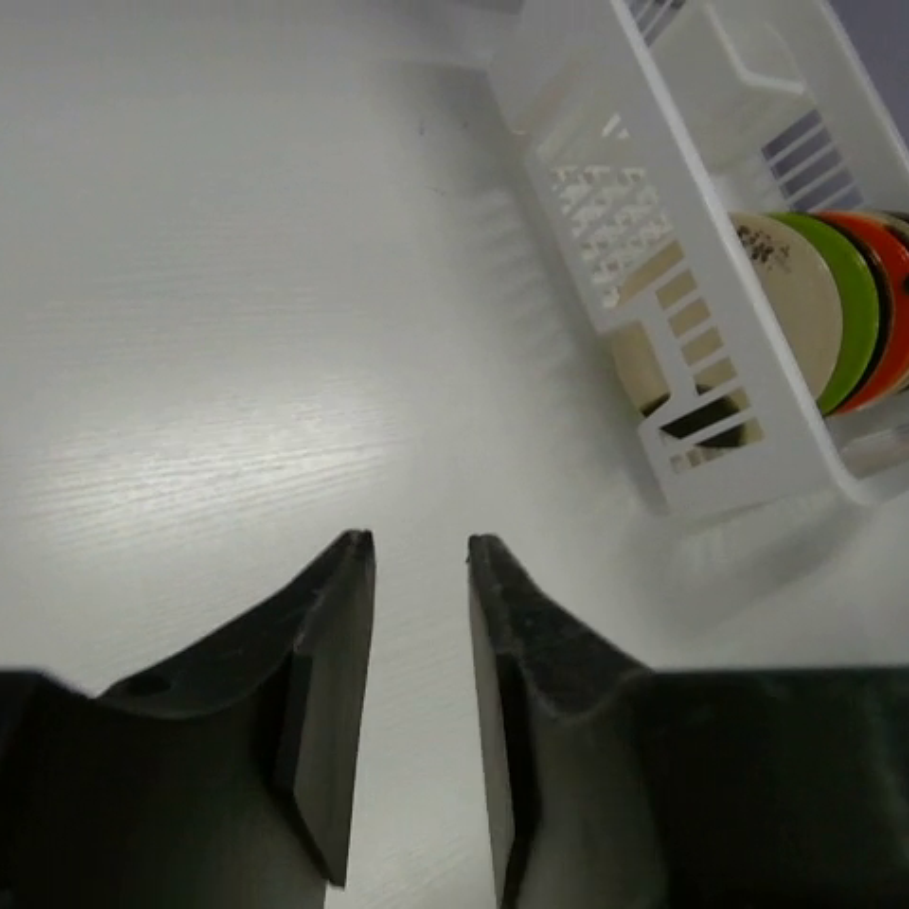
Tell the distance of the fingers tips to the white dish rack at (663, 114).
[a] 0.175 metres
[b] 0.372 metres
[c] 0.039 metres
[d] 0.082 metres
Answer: [b]
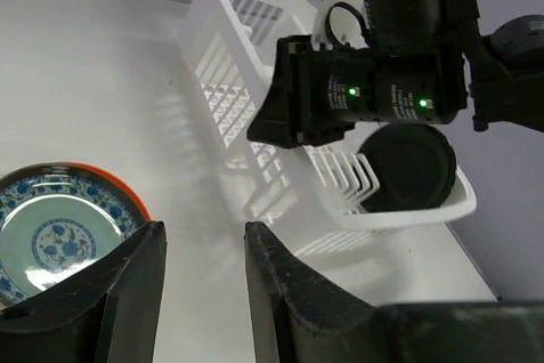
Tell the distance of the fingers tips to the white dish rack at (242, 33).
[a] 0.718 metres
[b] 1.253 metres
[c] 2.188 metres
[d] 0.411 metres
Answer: [d]
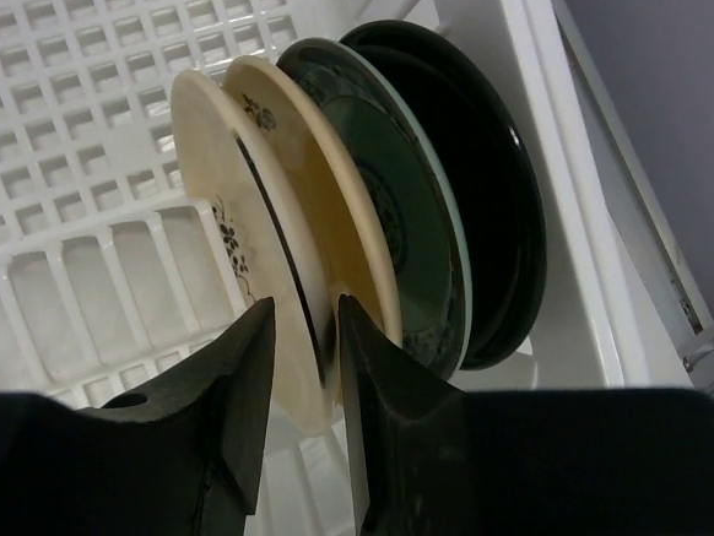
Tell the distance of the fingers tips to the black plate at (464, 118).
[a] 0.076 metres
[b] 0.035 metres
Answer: [a]
